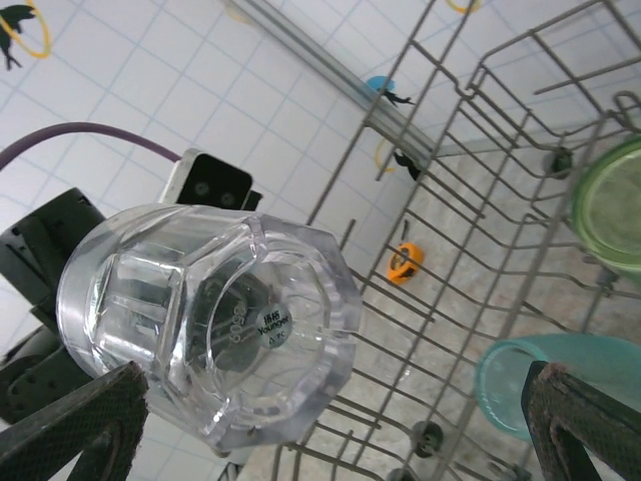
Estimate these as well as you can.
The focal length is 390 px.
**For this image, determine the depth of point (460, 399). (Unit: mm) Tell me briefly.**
The distance between the lens and point (460, 399) is 407 mm.

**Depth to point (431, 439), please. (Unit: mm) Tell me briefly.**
The z-distance from the camera to point (431, 439) is 387 mm.

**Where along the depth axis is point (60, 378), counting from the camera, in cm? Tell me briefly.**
The z-distance from the camera to point (60, 378) is 26.8 cm.

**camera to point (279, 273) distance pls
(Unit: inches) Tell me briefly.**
From the lens, point (279, 273) is about 4.9 in away.

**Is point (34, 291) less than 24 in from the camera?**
yes

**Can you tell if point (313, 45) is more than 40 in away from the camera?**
no

